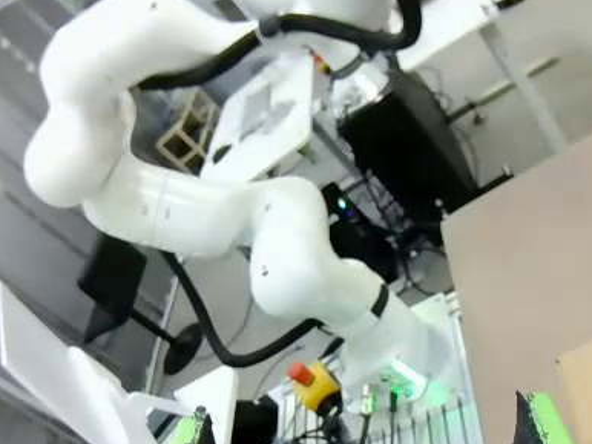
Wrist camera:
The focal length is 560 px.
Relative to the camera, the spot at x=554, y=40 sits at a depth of 264.1 cm.
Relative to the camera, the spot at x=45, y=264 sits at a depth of 302.1 cm.
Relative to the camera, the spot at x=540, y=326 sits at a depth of 65.0 cm.
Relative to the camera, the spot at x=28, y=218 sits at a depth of 306.9 cm.
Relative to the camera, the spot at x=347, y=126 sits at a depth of 182.2 cm.
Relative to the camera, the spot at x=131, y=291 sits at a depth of 261.3 cm.
